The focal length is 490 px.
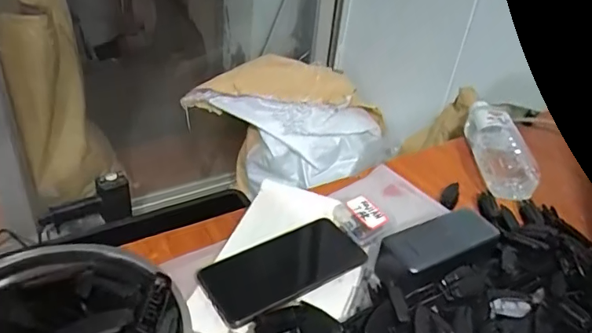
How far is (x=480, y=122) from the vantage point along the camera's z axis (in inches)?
27.61

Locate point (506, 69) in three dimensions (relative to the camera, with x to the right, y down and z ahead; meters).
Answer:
(0.441, -0.203, 1.018)

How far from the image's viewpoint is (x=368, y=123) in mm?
1202

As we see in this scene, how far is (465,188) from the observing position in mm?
649

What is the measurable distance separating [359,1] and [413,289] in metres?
0.960

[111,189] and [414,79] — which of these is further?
[414,79]

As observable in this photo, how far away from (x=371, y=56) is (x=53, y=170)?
0.935m

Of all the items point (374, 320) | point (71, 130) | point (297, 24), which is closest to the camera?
point (374, 320)

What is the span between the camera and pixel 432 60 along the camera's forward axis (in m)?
1.330

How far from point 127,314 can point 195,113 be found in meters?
1.395

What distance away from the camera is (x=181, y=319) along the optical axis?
0.393 meters

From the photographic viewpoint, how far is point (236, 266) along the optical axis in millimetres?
504

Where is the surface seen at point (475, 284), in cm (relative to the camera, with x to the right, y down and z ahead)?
(17.9, 11.8, 48.4)

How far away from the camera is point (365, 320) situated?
0.442m

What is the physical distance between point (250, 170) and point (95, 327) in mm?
903

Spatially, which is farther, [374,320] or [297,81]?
[297,81]

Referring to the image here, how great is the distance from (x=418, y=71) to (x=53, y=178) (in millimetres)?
1068

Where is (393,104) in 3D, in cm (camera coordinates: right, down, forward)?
(28.7, -18.1, 142.7)

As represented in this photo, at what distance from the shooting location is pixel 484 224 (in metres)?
0.516

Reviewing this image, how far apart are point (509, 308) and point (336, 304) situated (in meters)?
0.167

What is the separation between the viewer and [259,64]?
1148 millimetres

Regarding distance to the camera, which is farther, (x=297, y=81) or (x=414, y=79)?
(x=414, y=79)

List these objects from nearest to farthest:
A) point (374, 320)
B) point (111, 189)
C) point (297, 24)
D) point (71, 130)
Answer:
point (374, 320) → point (111, 189) → point (71, 130) → point (297, 24)
